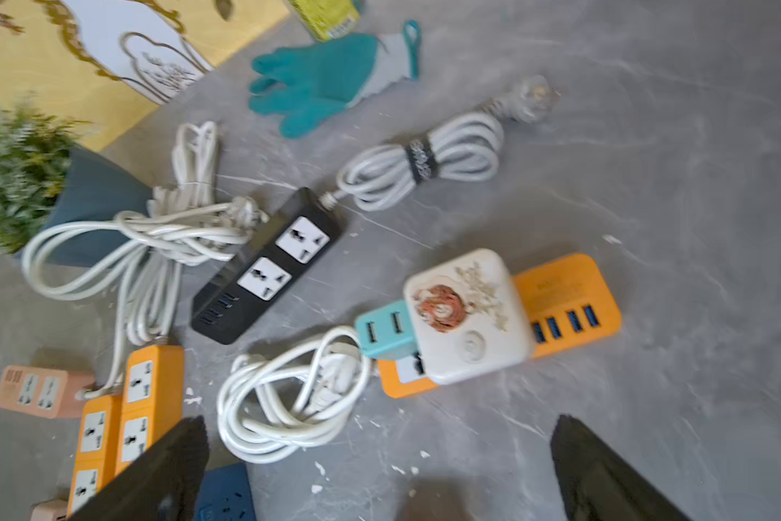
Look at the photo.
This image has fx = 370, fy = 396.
[request] If a reach ended at the teal charger plug at [384, 332] instead of the orange socket strip, which way must the arm go to fix it, left or right?
[reply] right
[request] Turned upside down, would this picture show the orange socket strip on the gripper's left?
[reply] yes
